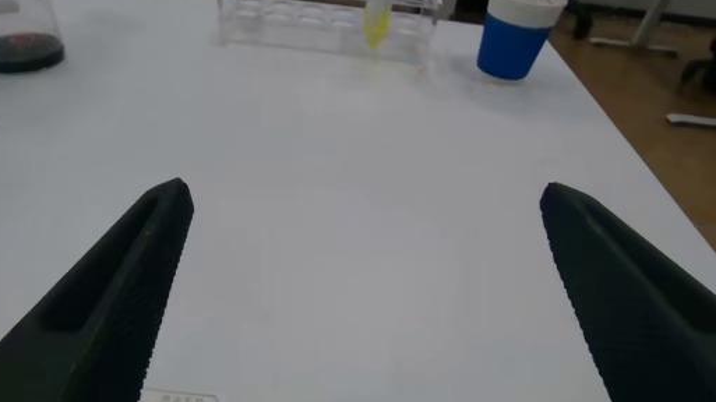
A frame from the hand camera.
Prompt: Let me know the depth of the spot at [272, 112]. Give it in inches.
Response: Roughly 16.4 in

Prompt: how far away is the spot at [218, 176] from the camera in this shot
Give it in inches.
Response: Roughly 13.4 in

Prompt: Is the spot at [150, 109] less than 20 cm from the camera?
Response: Nope

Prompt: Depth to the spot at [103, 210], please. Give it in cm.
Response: Roughly 29.9 cm

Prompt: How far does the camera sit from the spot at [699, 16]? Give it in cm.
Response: Roughly 344.3 cm

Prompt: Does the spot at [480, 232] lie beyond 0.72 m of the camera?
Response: Nope

